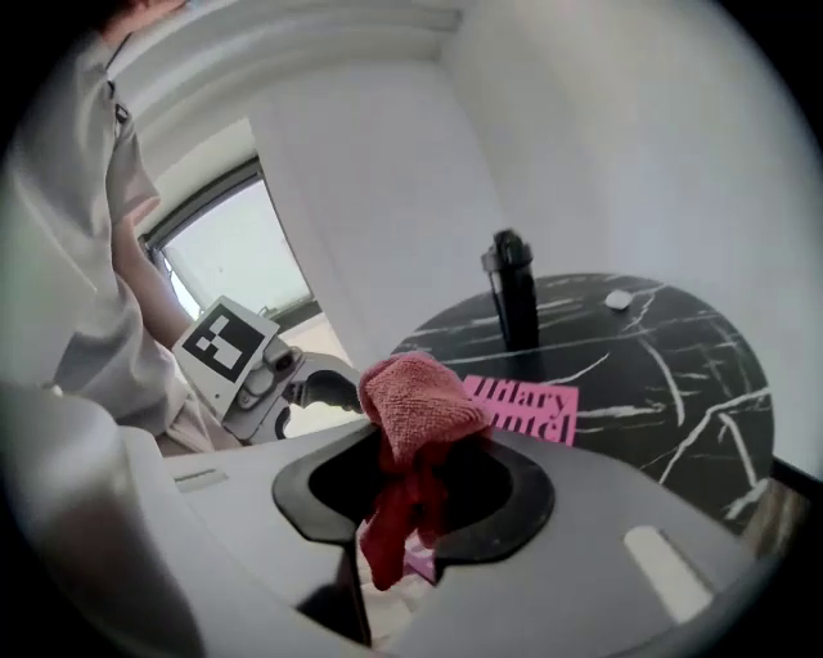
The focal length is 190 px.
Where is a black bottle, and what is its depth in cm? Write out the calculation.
Location: (515, 289)
Endpoints: (491, 292), (535, 287)
Size in the image = √((535 − 491)² + (292 − 287)²) = 44 px
True size ≈ 7.6 cm
Depth = focal length × true size ÷ size in the image = 190 × 7.6 ÷ 44 = 32.8 cm
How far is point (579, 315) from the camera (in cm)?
35.3
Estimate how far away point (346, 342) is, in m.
0.775
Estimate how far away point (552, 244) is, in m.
0.785
